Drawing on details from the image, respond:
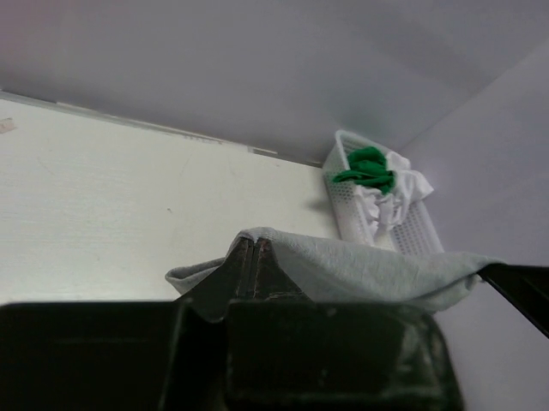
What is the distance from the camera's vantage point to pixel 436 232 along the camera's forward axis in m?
0.82

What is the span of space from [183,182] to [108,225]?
15.9 centimetres

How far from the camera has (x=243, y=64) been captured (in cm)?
59.4

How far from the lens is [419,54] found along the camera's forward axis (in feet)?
2.15

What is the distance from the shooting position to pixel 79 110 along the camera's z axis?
58.0 cm

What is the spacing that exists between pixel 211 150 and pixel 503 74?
2.210 feet

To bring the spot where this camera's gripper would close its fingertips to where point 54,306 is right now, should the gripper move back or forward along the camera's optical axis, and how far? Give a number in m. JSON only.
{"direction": "back", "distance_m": 0.115}

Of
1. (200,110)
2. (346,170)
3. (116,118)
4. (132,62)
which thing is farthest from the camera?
(346,170)

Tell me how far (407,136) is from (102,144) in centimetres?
73.6

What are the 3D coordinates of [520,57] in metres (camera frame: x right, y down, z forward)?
(0.545, -0.327, 0.720)

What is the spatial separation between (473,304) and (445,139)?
400mm

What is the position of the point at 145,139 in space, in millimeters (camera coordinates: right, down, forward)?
(-225, -128, 617)

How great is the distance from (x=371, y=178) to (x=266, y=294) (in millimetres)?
666

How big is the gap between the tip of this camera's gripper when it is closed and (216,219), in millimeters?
472

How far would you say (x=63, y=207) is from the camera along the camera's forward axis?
47.6 cm

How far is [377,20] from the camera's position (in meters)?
0.57

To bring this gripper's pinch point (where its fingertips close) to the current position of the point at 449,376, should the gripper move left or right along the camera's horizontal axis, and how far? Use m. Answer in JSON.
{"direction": "right", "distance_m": 0.022}

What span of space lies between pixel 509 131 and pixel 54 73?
2.923 feet

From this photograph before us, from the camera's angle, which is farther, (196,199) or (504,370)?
(504,370)

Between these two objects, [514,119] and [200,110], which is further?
[514,119]

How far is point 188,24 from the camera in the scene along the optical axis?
0.51 m

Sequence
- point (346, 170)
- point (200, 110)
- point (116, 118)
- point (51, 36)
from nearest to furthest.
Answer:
point (51, 36) < point (116, 118) < point (200, 110) < point (346, 170)

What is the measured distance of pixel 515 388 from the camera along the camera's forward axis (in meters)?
0.67

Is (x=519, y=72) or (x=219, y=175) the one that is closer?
(x=219, y=175)

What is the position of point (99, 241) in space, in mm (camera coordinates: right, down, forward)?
(-242, 46, 481)

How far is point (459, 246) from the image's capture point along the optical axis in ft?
2.58

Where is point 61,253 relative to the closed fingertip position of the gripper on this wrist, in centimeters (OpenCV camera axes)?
(-27.1, 4.4, 29.6)
